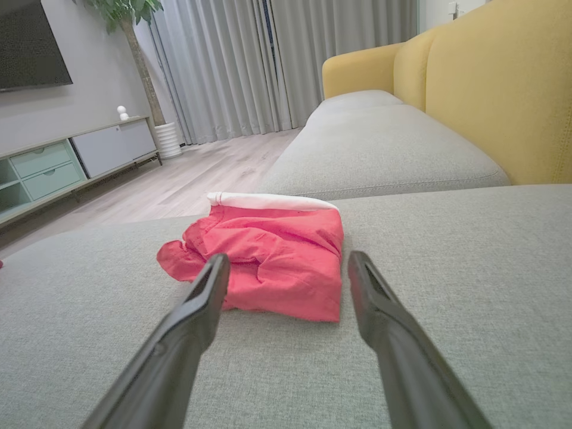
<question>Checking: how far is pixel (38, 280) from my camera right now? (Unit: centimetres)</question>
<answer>About 38.5 centimetres from the camera.</answer>
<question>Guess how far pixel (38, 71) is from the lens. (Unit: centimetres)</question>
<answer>Roughly 220.2 centimetres from the viewpoint.</answer>
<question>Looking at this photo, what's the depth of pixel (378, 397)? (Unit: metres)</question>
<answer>That's 0.170 metres.</answer>
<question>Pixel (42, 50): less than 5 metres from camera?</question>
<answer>Yes</answer>
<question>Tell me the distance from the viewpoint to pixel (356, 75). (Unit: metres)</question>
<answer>I'd say 2.591 metres.</answer>
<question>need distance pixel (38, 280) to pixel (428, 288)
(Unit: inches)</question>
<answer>It comes to 18.9 inches.</answer>
